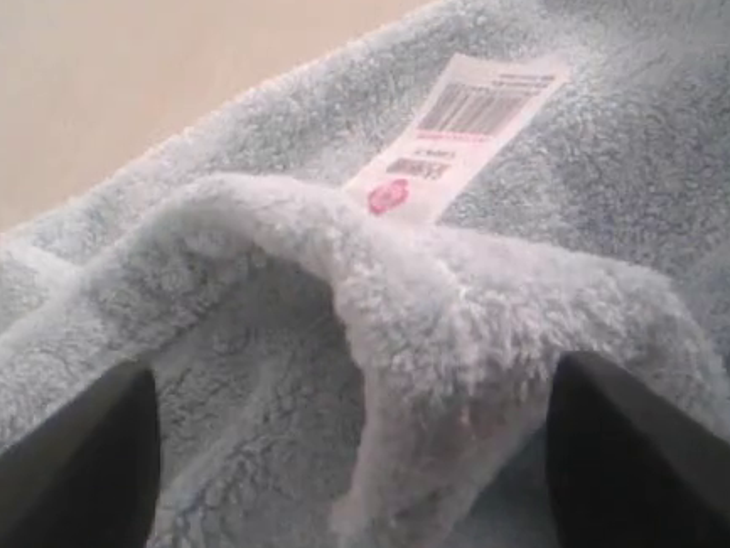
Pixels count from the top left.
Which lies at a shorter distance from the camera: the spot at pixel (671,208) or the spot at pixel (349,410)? the spot at pixel (349,410)
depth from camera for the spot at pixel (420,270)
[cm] 12.2 centimetres
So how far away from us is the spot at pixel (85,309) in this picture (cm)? 15.7 centimetres
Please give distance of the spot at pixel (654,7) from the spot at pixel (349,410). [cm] 13.9 centimetres
